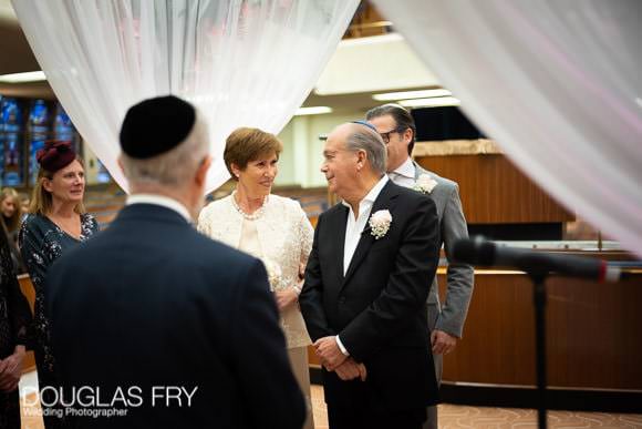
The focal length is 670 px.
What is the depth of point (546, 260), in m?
1.401
